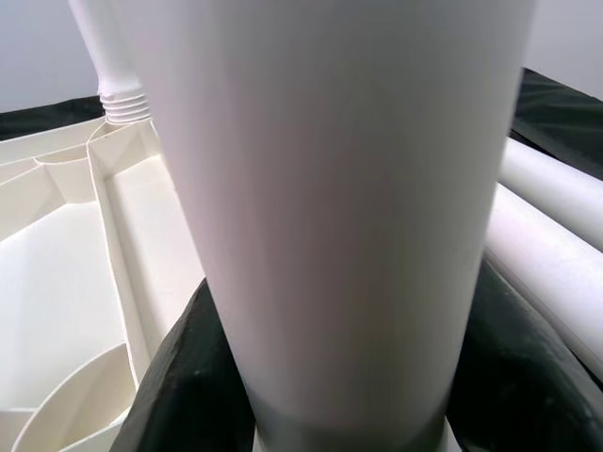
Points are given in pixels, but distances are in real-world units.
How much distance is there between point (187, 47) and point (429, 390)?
5.7cm

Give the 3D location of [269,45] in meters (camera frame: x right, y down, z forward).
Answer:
(-0.003, -0.019, 0.041)

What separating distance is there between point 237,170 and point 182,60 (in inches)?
0.56

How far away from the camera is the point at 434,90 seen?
0.141 ft

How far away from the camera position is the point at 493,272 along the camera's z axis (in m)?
0.07

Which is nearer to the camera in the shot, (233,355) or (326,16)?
(326,16)

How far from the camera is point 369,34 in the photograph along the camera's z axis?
0.04 meters

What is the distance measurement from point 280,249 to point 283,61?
0.02 meters

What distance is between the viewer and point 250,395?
0.06 meters

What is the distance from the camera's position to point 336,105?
43 millimetres

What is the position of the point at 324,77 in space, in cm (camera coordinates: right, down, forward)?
(0.3, -1.6, 4.1)

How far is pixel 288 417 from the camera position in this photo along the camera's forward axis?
0.06 metres

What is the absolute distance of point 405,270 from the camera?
5.4 cm

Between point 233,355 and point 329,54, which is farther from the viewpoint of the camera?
point 233,355

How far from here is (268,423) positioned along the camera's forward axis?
62 millimetres

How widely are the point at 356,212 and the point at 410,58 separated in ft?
0.06

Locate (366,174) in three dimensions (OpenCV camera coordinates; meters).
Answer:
(0.008, -0.006, 0.046)

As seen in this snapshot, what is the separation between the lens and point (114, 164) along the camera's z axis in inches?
11.66
